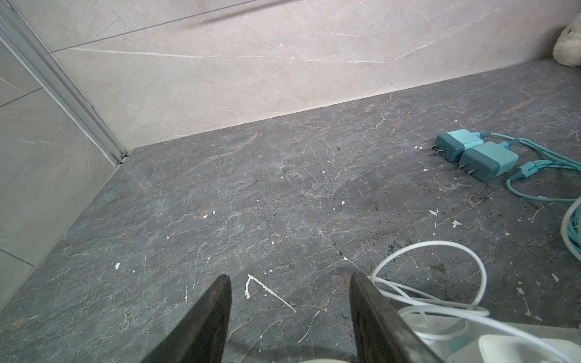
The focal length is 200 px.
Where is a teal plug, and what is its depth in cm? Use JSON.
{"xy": [489, 159], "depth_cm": 26.7}
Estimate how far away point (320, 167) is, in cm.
35.4
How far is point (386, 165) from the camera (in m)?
0.33
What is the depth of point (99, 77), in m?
0.47
